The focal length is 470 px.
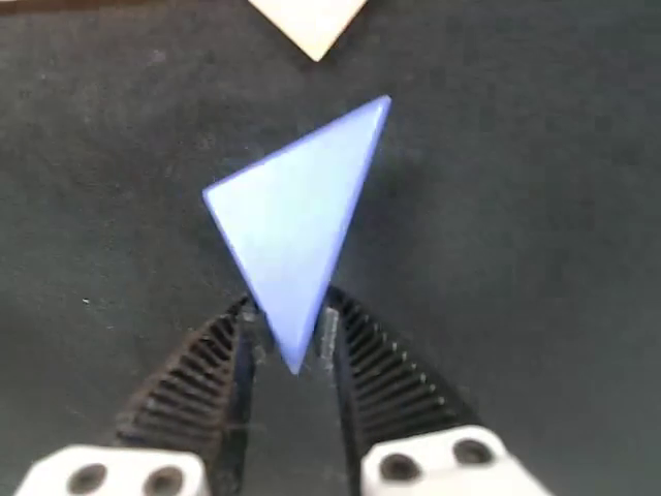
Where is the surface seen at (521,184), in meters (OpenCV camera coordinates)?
(0.074, -0.021, 0.176)

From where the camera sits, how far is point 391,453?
7.6 cm

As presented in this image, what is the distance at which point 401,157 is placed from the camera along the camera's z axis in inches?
6.65

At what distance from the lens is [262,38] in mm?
147

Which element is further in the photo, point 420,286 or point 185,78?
point 420,286

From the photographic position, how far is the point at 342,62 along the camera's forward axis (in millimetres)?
152

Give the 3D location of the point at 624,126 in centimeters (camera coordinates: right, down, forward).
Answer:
(10.6, -4.1, 16.7)

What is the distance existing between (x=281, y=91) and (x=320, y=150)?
0.156 feet

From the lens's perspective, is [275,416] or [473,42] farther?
[275,416]

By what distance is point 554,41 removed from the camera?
0.497ft

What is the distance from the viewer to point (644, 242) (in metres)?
0.192

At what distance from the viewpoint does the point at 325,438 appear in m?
0.221

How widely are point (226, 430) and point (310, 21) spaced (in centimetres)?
11.5

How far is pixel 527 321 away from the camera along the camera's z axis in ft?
0.688

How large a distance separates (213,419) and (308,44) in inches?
4.30

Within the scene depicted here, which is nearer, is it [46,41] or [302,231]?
[302,231]

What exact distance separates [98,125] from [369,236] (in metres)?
0.104

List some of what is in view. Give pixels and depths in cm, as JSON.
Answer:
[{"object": "violet-blue triangle", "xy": [294, 217], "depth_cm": 12.0}]
